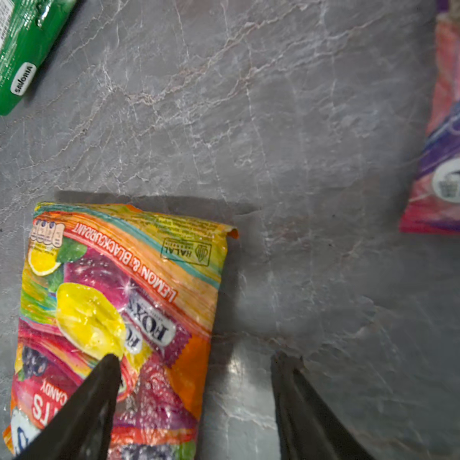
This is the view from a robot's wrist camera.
Were the photo printed and hung upside down on a wall, which of the green packet at 13,29 or the orange multicoloured packet at 123,270 would be seen nearer the ceiling?
the orange multicoloured packet
Tap the green packet at 13,29 on its side farthest from the orange multicoloured packet at 123,270. Does it scoot left or right as the camera sees it?
right
In standard image pixel coordinates, would the check x(the orange multicoloured packet at 123,270) > x(the green packet at 13,29) pass?
yes
